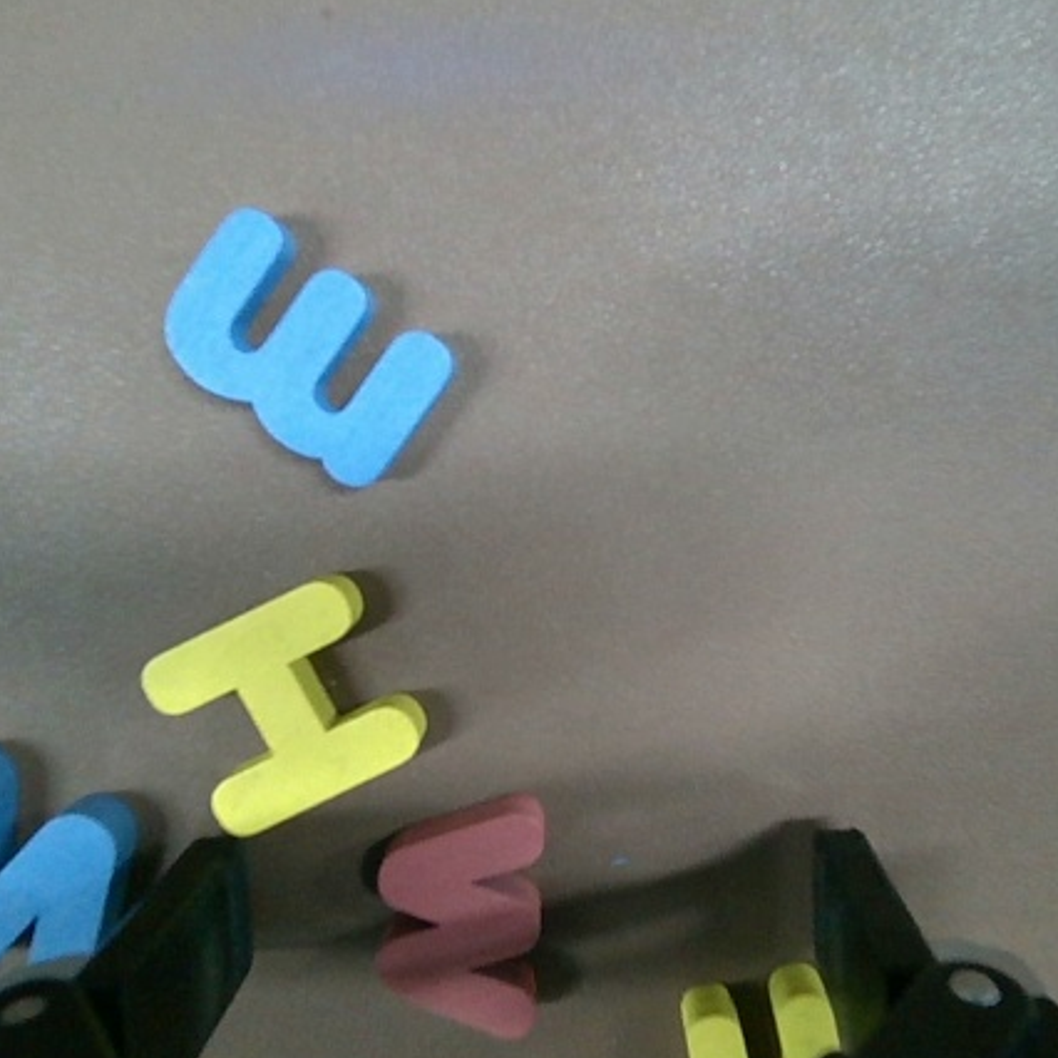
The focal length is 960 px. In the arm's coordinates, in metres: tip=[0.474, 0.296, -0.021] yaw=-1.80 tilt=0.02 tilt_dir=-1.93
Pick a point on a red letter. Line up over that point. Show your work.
Red letter: pixel (463, 912)
Going straight down, the gripper lands at: (532, 845)
Error right in the image ≈ -0.009 m
Error up in the image ≈ 0.001 m
Image right, in the arm's axes = (cos(yaw), sin(yaw)) = (cos(-1.80), sin(-1.80)) = (-0.227, -0.974)
Image up, in the arm's axes = (-sin(yaw), cos(yaw)) = (0.974, -0.227)
Move = error right × image right + error up × image up = -0.009 × (-0.227, -0.974) + 0.001 × (0.974, -0.227) = (0.003, 0.009) m
Target = tip + move = (0.474, 0.296) + (0.003, 0.009) = (0.477, 0.305) m
Distance to move = √(0.003² + 0.009²) = 0.009 m
Lined up to begin with (within 0.02 m)? 0.009 < 0.02, so yes
